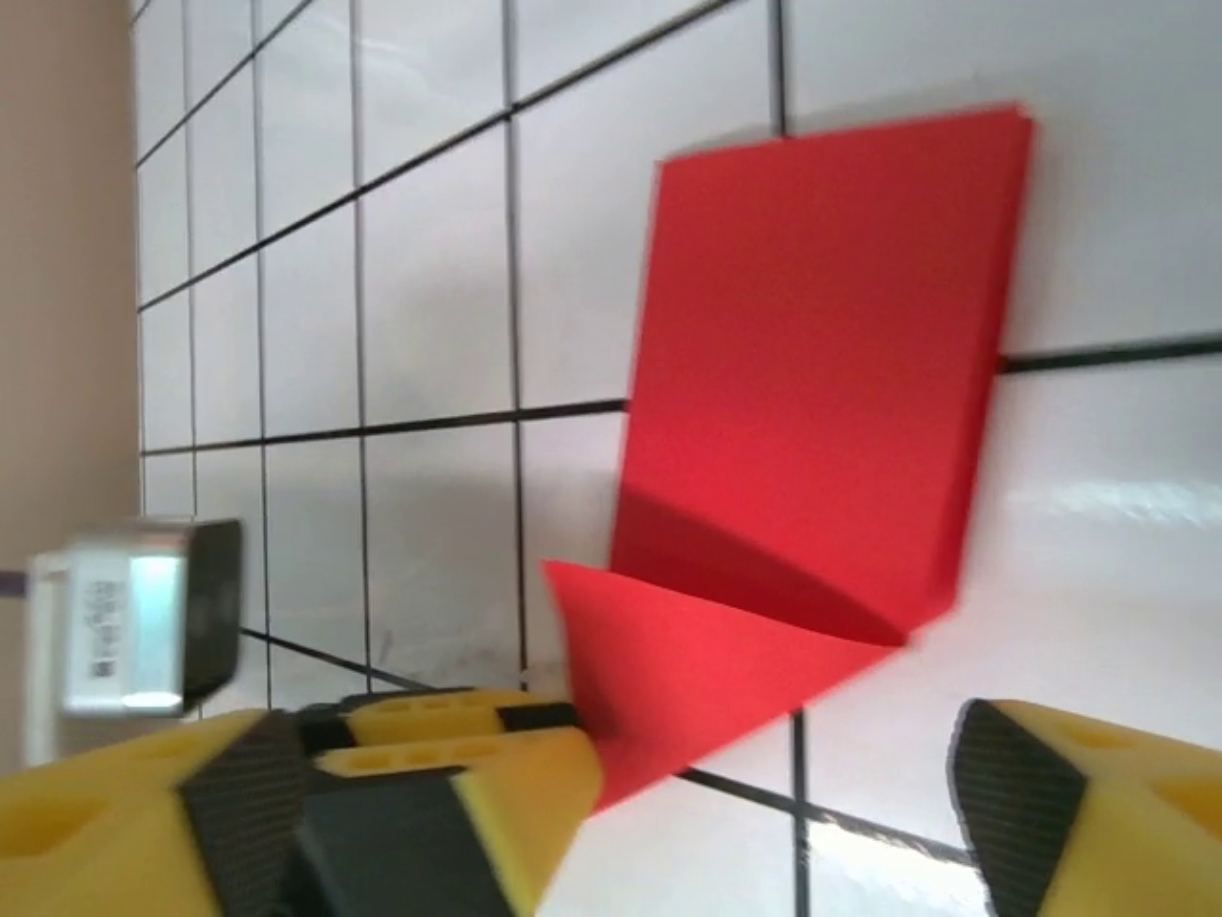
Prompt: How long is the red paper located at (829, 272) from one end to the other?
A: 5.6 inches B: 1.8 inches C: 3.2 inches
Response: A

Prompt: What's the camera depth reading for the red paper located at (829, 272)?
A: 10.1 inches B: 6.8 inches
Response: B

